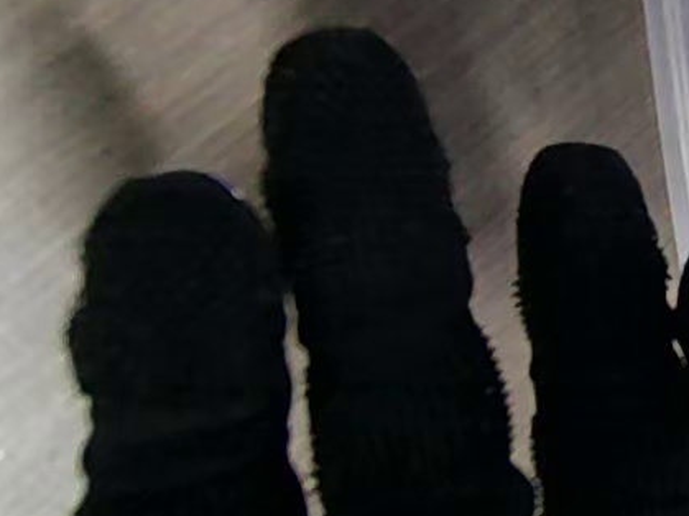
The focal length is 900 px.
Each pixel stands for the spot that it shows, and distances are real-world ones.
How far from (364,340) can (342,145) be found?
0.019 meters

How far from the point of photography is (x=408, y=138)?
0.094 meters

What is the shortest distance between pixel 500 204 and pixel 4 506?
9.0 centimetres

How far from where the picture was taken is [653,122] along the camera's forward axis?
0.564 feet

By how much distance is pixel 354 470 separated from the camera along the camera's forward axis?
0.093m

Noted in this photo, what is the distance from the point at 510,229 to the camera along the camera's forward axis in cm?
17.0

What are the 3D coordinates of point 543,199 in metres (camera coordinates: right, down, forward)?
(0.024, -0.007, 0.110)

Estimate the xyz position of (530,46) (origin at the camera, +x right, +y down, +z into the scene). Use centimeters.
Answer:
(3.2, -3.7, 15.6)

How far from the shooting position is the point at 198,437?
95mm

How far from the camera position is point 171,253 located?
0.094 m

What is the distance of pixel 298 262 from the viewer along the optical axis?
0.313 feet

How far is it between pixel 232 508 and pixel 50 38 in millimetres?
69

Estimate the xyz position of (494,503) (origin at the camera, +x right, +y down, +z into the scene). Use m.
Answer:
(0.015, 0.025, 0.091)

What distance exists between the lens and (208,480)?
97mm

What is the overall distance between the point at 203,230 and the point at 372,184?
17 millimetres

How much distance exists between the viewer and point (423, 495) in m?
0.090
